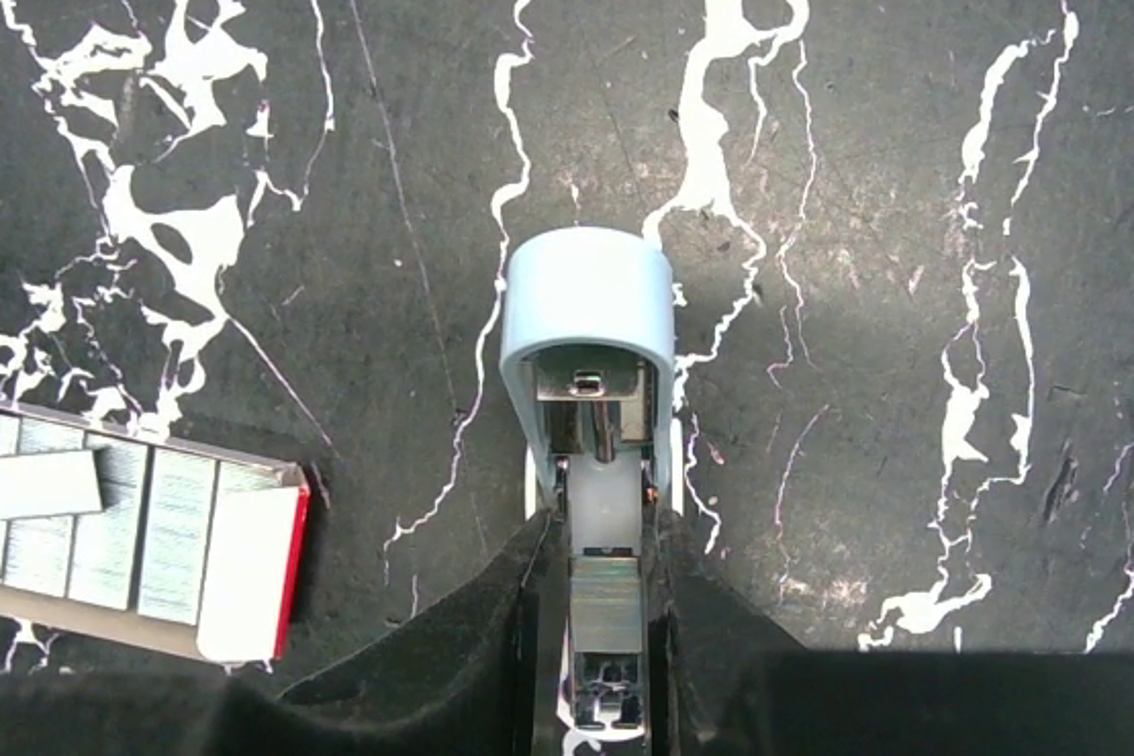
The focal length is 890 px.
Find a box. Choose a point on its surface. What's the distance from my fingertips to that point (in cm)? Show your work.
Where the fingertips would meet: at (600, 529), depth ≈ 14.9 cm
Box: at (82, 573), depth ≈ 17.5 cm
Ahead = object depth − fingertip depth = 17.5 − 14.9 = 2.6 cm
Right of the fingertips ≈ -10.5 cm
Down from the fingertips ≈ 1.2 cm
Total distance = √(ahead² + right² + down²) = √(2.6² + (-10.5)² + 1.2²) = 10.9 cm
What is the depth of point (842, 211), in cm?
17.0
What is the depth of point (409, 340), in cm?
17.4
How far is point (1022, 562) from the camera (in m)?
0.180
